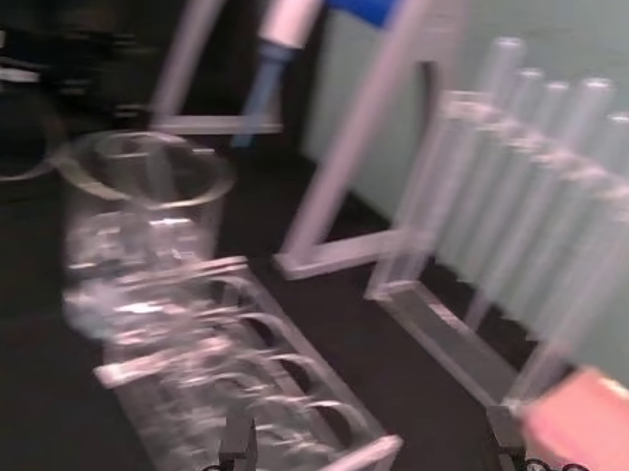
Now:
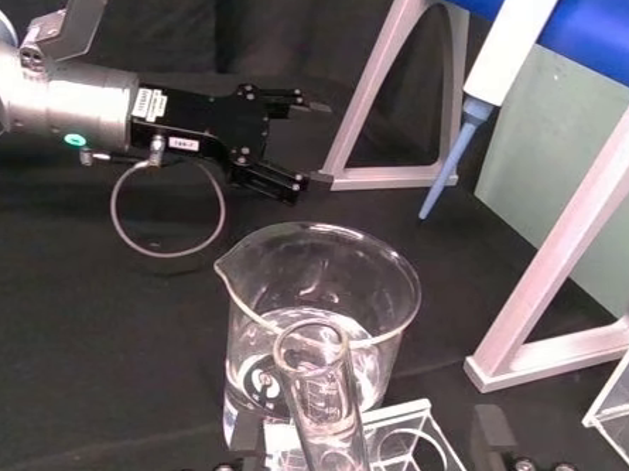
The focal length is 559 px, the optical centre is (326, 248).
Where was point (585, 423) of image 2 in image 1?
[367, 296]
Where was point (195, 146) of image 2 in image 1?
[31, 77]
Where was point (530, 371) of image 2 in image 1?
[328, 262]
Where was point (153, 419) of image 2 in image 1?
[2, 311]
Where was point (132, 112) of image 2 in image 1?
out of view
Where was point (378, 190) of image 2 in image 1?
[207, 135]
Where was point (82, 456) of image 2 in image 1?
out of view
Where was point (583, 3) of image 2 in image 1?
out of view
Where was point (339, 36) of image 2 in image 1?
out of view
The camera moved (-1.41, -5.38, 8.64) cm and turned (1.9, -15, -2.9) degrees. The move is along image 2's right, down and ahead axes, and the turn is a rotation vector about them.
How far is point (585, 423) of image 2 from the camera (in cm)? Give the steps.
In image 1: (367, 296)
Lens distortion: small
Without the rotation = (367, 296) rotated by (-1.9, 15, 2.9) degrees = (518, 324)
Shift in y = 324 - 423 = -99 px
Pixels from centre = 324 - 248 = 76 px
Depth = (focal length * move down - pixels from centre * move ahead) / shift = (559 * (-5.38) - 76 * 8.64) / (-99) = (-3007.42 - 656.64) / (-99) = -3664.06 / (-99) = 37.0 cm
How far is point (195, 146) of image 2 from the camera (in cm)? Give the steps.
In image 1: (31, 77)
Lens distortion: small
Without the rotation = (31, 77) rotated by (-1.9, 15, 2.9) degrees = (208, 102)
Shift in y = 102 - 146 = -44 px
Pixels from centre = 102 - 248 = -146 px
Depth = (focal length * move down - pixels from centre * move ahead) / shift = (559 * (-5.38) - (-146) * 8.64) / (-44) = (-3007.42 - (-1261.44)) / (-44) = -1745.98 / (-44) = 39.7 cm
